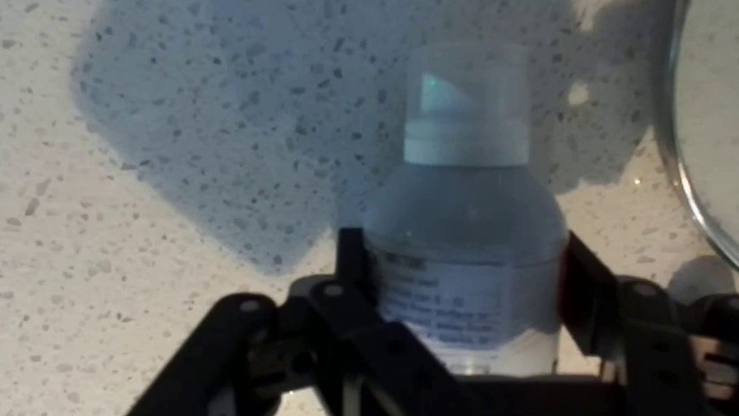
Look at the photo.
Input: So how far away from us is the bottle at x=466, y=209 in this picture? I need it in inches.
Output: 5.0 in.
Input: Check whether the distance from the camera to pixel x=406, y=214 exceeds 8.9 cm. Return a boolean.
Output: True
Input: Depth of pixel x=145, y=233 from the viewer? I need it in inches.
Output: 6.6 in.
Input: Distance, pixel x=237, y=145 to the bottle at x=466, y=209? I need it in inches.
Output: 3.1 in.
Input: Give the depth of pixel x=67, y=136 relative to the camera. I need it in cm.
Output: 15.7 cm.
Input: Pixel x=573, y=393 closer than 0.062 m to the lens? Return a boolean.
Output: False
